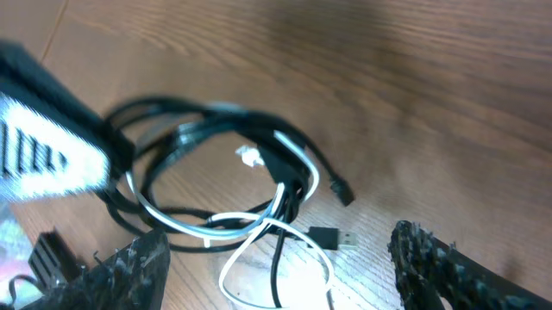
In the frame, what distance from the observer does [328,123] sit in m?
0.287

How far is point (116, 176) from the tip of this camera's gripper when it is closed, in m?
0.066

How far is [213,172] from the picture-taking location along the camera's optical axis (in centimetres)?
34.9

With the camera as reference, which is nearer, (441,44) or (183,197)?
(441,44)

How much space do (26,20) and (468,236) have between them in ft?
3.555

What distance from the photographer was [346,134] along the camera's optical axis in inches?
10.84

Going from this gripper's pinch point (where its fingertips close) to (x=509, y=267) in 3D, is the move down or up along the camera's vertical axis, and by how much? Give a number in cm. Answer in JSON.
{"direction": "down", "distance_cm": 4.7}

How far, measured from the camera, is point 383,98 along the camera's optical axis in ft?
0.867

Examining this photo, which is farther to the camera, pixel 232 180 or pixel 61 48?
pixel 61 48

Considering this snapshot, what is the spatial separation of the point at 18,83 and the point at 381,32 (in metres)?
0.282

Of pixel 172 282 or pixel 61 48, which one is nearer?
pixel 172 282

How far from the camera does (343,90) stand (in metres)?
0.285

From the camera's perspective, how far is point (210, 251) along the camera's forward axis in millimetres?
331

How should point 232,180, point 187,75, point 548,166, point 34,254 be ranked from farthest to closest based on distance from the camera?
point 34,254 > point 187,75 > point 232,180 > point 548,166

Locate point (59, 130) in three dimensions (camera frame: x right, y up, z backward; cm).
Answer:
(-7.3, 0.8, -9.4)

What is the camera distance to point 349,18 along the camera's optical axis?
0.296 m

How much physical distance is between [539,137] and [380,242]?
5.56 inches

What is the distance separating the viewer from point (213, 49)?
15.35 inches

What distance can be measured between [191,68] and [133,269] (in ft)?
1.244

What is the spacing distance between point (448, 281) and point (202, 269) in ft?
1.030

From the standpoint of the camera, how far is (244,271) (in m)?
0.303

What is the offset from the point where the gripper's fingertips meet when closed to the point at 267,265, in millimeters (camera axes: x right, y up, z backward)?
(-6, -82, -196)

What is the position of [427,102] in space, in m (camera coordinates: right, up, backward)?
(0.135, 0.045, -0.245)

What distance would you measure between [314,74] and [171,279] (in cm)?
30.5

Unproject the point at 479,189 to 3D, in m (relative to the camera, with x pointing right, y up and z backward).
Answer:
(0.160, -0.028, -0.215)

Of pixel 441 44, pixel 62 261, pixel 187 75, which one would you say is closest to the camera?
pixel 441 44

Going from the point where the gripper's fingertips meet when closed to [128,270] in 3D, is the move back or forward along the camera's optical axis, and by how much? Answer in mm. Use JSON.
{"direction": "back", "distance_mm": 27}
